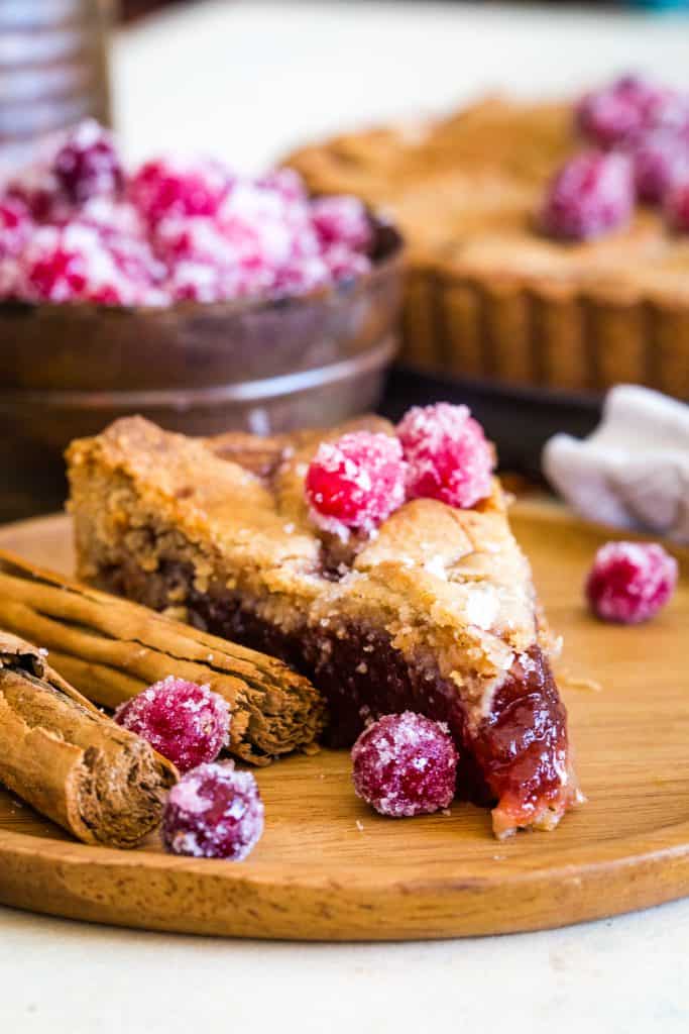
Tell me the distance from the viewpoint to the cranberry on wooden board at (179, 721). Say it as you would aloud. thirty-five centimetres
